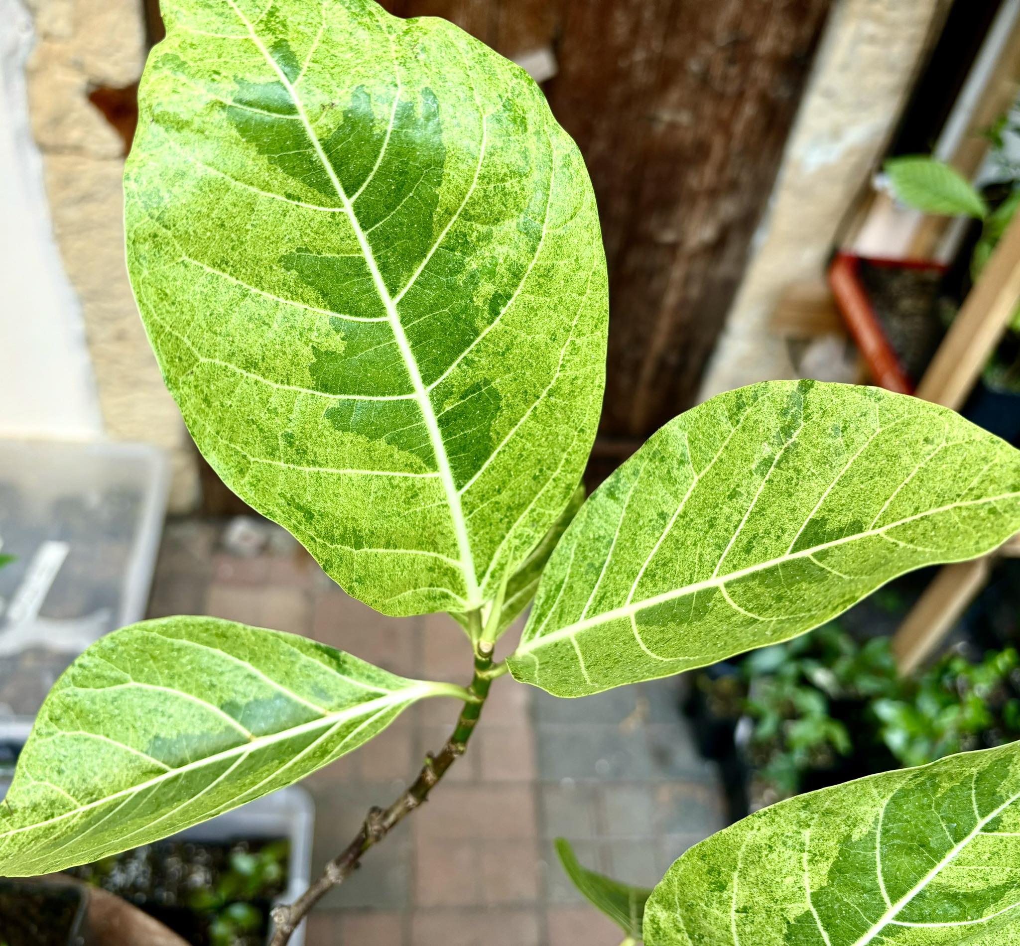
Operator: What depth would a depth sensor at the camera report for the small green leaf in background near (532, 569)? Tell me briefly.
Robot: Estimated at 52.1 centimetres.
